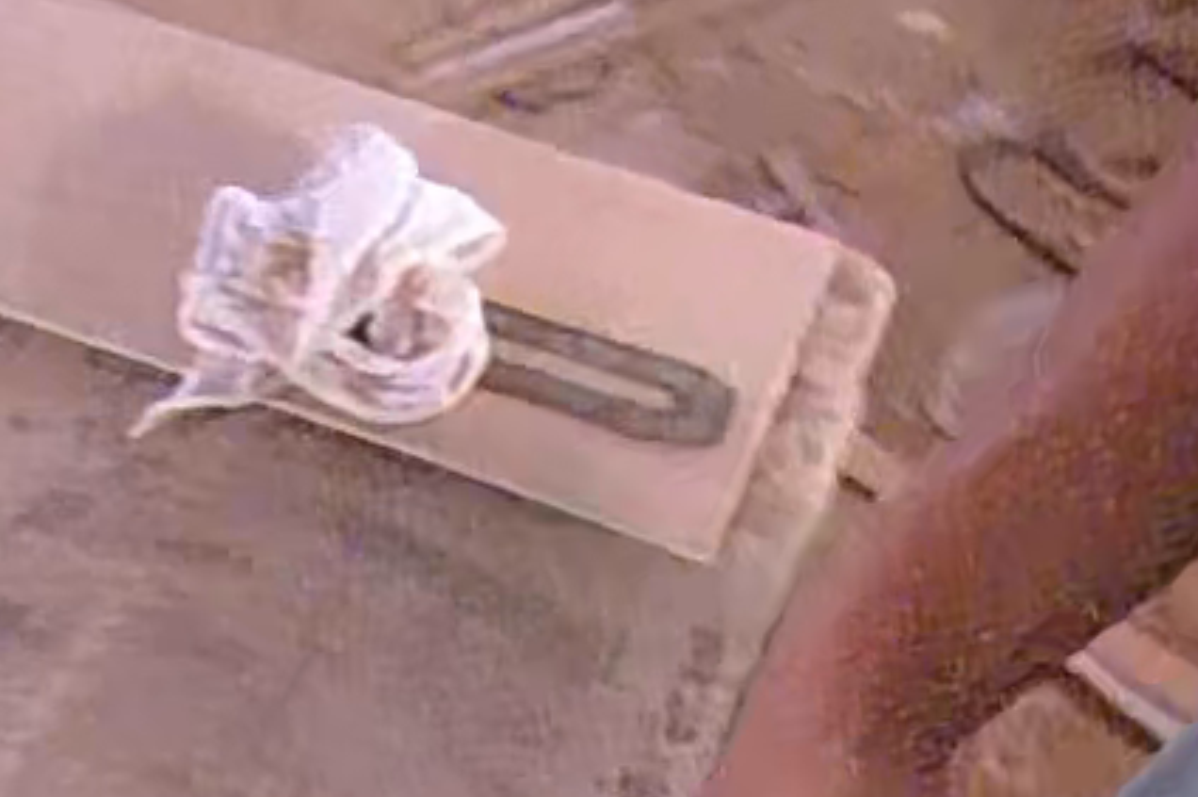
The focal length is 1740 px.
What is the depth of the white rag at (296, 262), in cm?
73.7
